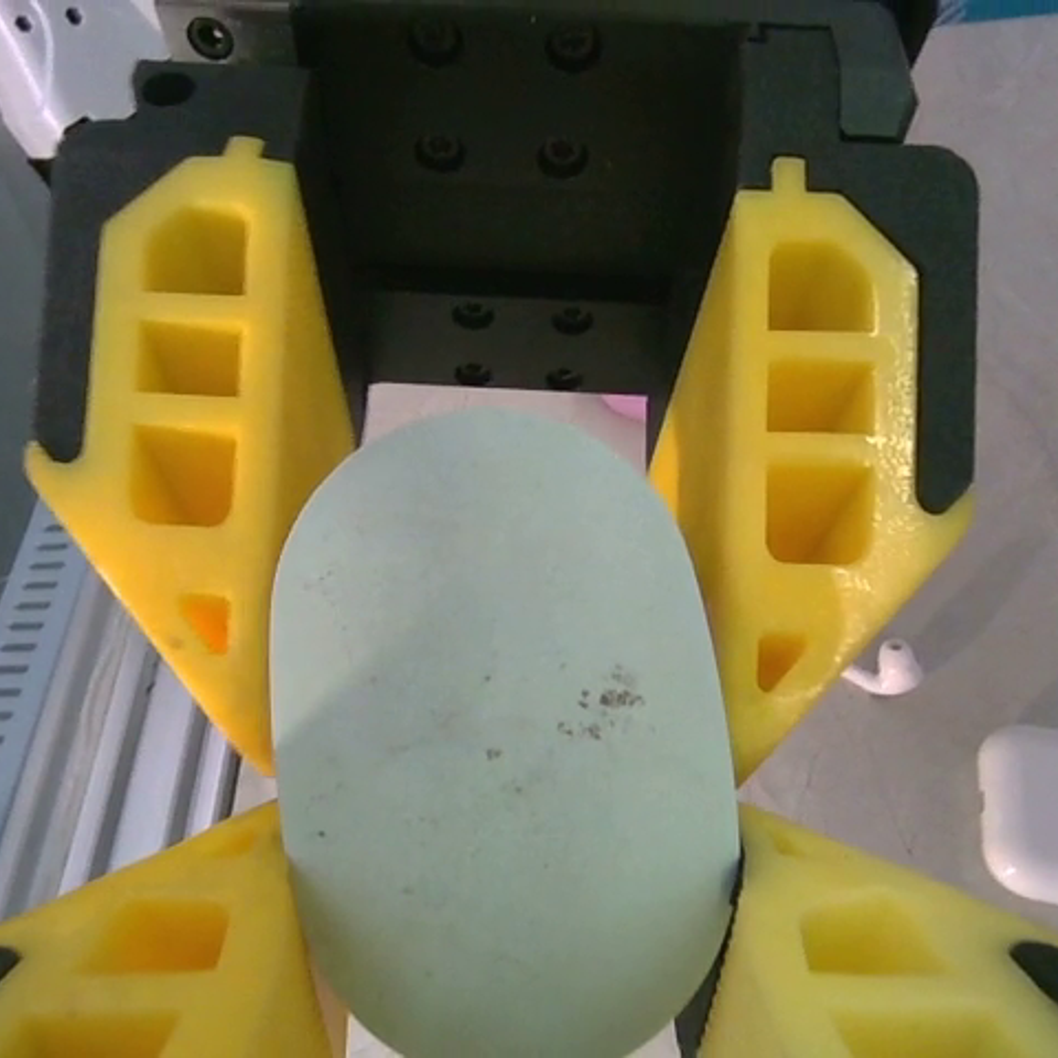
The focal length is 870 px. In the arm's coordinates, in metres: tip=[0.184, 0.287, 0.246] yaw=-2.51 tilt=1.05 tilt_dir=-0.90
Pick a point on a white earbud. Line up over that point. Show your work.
White earbud: pixel (898, 673)
Going straight down, the gripper lands at: (512, 858)
Offset right in the image ≈ 0.134 m
Offset up in the image ≈ 0.115 m
Image right, in the arm's axes = (cos(yaw), sin(yaw)) = (cos(-2.51), sin(-2.51)) = (-0.807, -0.590)
Image up, in the arm's axes = (-sin(yaw), cos(yaw)) = (0.590, -0.807)
Move = offset right · image right + offset up · image up = 0.134 · (-0.807, -0.590) + 0.115 · (0.590, -0.807) = (-0.040, -0.172) m
Goal = tip + move = (0.184, 0.287) + (-0.040, -0.172) = (0.144, 0.115) m
Length of the move = √((-0.040)² + (-0.172)²) = 0.177 m
Lined up before the move (within 0.02 m)? 0.177 ≥ 0.02, so no
